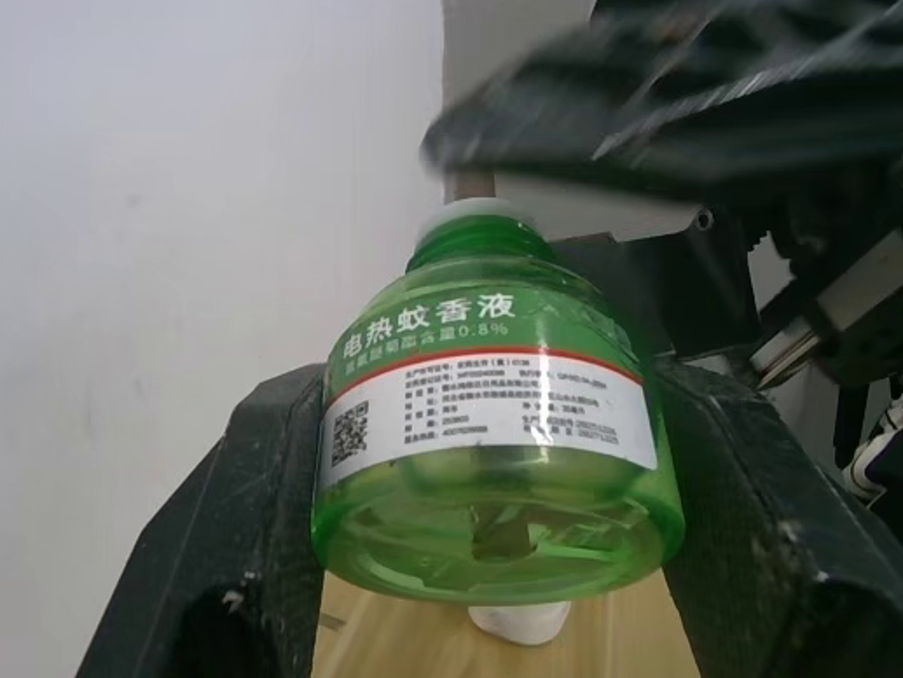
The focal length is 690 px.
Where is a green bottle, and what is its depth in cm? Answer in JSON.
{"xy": [493, 472], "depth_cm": 6.3}
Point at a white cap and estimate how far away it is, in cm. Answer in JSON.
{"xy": [467, 207], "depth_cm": 9.3}
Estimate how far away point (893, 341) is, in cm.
11.9
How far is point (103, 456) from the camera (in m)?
0.27
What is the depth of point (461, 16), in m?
0.65
